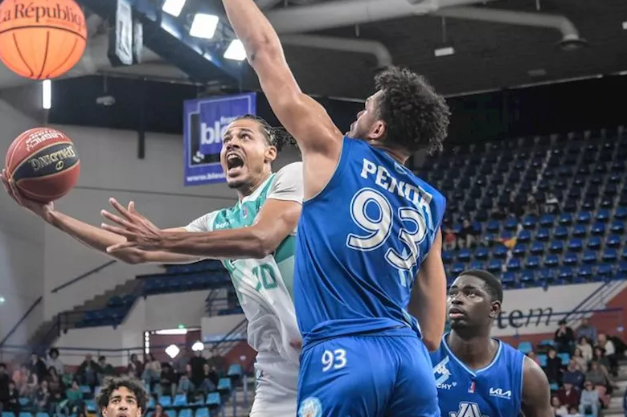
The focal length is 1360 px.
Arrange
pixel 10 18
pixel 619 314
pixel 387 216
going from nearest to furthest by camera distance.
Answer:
pixel 387 216 < pixel 10 18 < pixel 619 314

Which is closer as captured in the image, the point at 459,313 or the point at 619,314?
the point at 459,313

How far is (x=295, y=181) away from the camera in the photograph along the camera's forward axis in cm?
566

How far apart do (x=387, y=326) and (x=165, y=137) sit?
30630 mm

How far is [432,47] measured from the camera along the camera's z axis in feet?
104

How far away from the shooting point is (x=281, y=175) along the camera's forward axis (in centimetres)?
586

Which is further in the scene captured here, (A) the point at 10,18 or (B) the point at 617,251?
(B) the point at 617,251

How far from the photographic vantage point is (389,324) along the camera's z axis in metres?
4.84

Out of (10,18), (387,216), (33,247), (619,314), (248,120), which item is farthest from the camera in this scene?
(33,247)

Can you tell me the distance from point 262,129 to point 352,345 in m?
2.17

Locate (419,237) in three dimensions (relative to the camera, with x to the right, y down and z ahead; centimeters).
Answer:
(39, 11, 506)

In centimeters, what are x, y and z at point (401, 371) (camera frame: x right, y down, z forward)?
(31, 57, 477)

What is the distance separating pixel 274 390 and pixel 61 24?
43.8ft

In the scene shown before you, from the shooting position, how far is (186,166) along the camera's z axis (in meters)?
23.2

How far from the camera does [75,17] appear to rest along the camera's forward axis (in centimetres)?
1917

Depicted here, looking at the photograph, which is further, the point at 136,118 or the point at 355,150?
the point at 136,118

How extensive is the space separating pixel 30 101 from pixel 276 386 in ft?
86.4

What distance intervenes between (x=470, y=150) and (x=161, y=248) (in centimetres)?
3175

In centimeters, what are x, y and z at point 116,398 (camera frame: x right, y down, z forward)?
(-129, 124, 892)

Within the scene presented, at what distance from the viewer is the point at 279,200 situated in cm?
543

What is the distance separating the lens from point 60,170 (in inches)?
259

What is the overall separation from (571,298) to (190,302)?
9159 mm

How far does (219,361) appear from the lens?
90.6 feet
